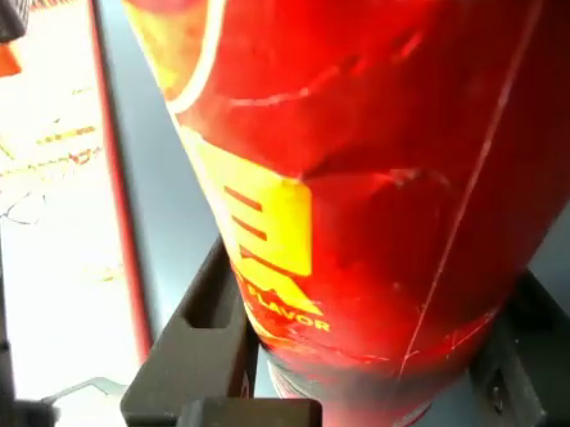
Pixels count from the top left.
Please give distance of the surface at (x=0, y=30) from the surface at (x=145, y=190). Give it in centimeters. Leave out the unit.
47.1
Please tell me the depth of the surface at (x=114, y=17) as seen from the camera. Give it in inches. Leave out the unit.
16.6
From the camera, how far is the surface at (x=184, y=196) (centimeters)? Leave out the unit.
28.3
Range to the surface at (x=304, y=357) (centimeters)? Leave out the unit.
8.1
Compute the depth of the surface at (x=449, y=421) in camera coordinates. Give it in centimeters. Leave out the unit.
18.9
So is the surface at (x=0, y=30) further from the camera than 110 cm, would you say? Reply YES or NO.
NO
